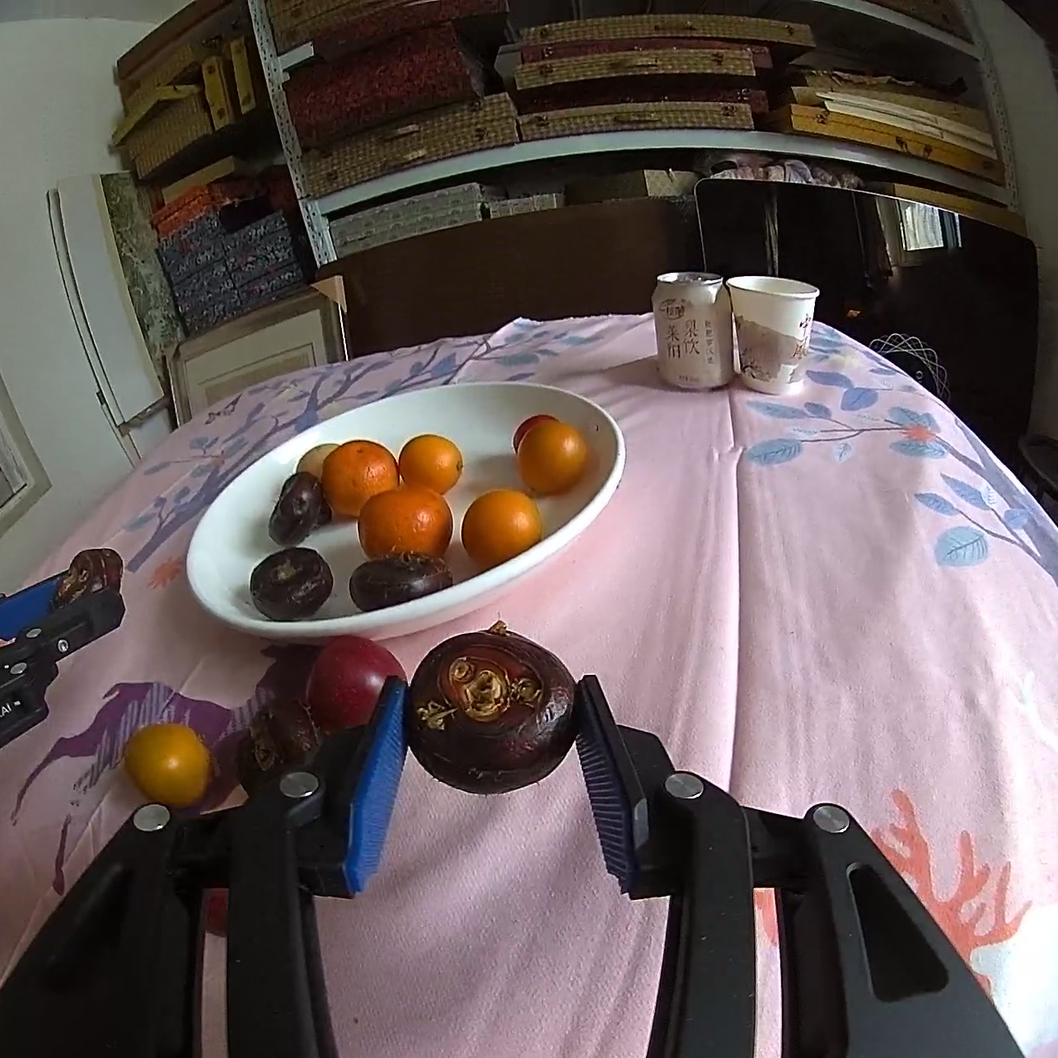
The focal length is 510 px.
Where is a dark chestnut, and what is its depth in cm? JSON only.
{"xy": [382, 582], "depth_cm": 19.3}
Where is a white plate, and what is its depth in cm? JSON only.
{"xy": [479, 414], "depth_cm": 35.7}
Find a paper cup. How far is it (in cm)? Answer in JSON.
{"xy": [771, 310], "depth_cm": 29.0}
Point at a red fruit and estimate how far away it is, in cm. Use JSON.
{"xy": [350, 671], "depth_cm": 17.1}
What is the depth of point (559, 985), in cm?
10.1
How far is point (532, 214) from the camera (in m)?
0.935
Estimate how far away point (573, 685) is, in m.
0.113
